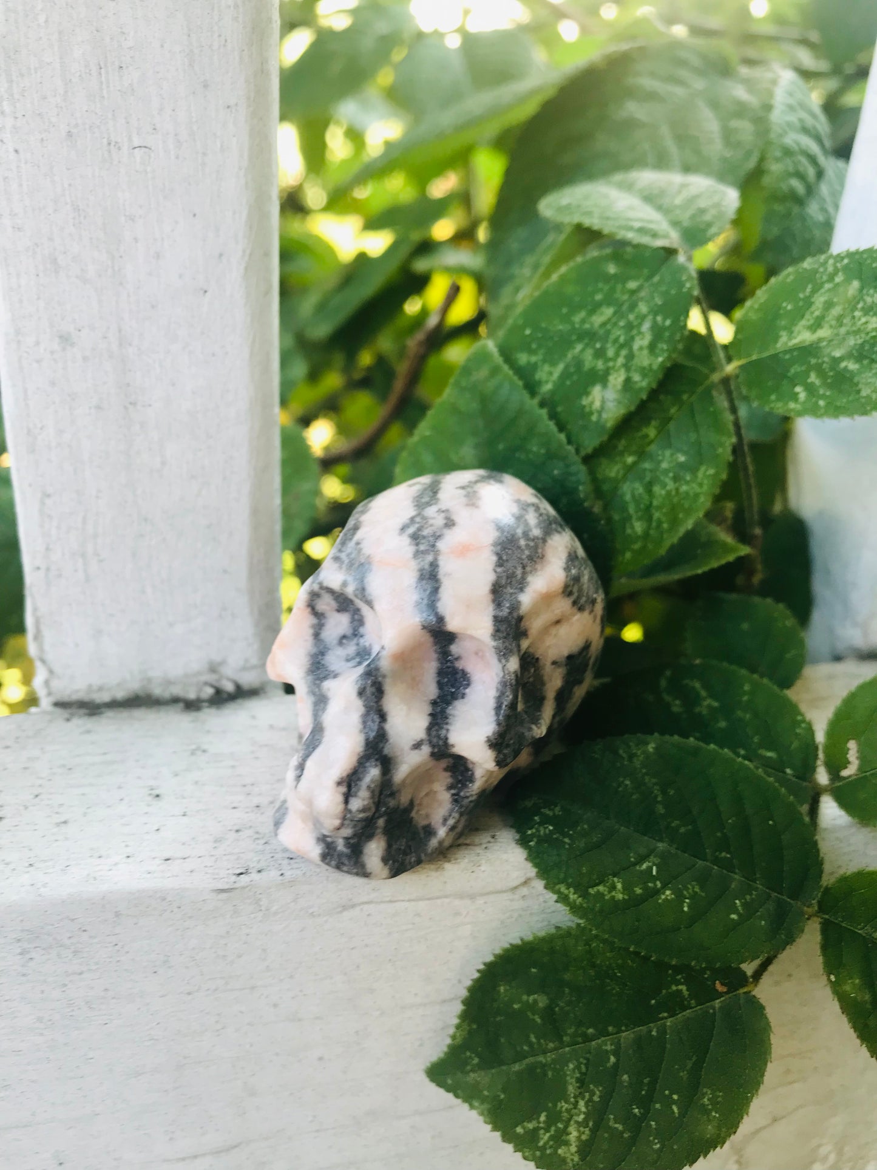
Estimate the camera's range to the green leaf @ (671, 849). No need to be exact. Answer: Approximately 14 centimeters.
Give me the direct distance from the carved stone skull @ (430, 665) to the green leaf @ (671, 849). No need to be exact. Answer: I'd say 4 centimeters.
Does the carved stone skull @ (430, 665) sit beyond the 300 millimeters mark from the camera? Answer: no
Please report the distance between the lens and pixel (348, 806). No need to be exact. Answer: Depth: 13 centimeters.
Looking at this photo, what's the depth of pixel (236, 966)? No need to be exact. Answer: Roughly 14 centimeters from the viewpoint.
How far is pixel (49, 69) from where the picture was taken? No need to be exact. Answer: 13 centimeters from the camera.
